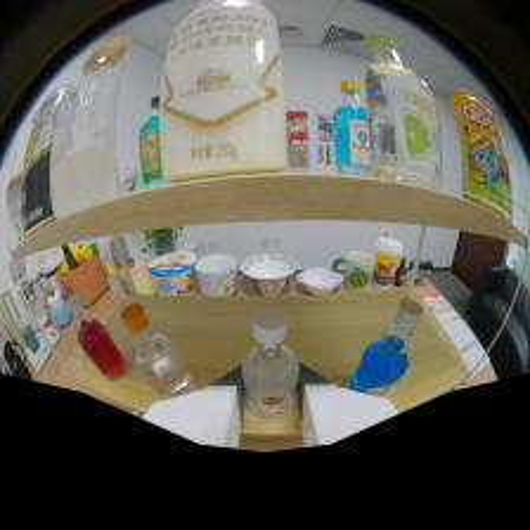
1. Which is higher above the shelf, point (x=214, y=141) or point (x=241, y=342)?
point (x=214, y=141)
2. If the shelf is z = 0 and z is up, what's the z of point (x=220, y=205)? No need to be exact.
163 mm
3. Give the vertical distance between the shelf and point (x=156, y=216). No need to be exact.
162 mm
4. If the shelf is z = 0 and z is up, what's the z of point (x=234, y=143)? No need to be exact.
180 mm
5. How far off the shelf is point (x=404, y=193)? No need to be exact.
167 mm
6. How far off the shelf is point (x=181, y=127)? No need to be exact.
189 mm
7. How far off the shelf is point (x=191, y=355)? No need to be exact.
0 mm
